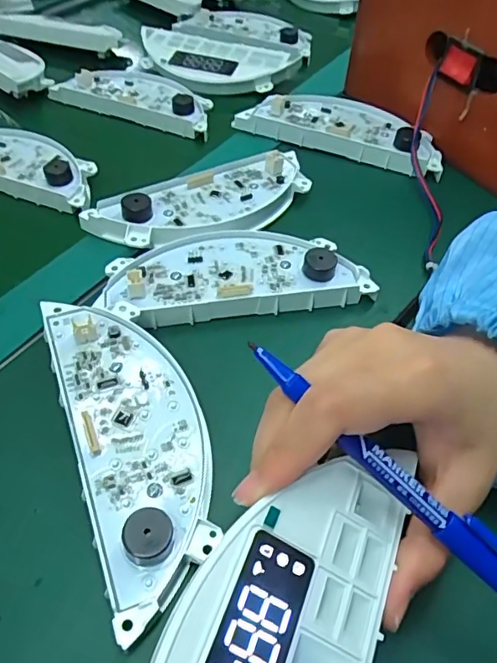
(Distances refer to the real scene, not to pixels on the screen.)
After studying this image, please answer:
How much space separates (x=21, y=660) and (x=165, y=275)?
0.702 feet

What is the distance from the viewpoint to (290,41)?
60.6 cm

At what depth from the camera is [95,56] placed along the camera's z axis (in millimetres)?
619

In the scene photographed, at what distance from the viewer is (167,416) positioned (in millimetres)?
263

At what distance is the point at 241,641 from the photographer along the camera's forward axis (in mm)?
152

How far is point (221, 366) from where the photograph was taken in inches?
12.69

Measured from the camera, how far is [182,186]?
1.292 ft

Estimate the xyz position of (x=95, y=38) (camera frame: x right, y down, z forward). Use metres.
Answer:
(-0.174, -0.332, 0.589)

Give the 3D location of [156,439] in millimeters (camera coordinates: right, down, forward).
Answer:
(-45, 53, 255)

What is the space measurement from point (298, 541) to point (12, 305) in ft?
0.82

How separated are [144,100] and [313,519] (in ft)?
1.53

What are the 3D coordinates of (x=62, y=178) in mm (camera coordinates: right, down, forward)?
(-150, -123, 419)

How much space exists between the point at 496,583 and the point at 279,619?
0.08 meters

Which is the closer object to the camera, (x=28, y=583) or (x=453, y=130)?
(x=28, y=583)

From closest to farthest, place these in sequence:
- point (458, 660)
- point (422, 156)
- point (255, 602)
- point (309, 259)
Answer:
point (255, 602) < point (458, 660) < point (309, 259) < point (422, 156)

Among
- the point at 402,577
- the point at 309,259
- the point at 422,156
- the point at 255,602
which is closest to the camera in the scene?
the point at 255,602

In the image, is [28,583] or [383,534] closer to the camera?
[383,534]

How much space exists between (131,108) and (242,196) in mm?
199

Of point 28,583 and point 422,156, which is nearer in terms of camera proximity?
point 28,583

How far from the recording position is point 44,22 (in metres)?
0.62

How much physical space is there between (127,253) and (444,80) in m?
0.29

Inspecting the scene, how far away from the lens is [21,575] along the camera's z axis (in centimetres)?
23.1

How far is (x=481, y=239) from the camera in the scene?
271 mm
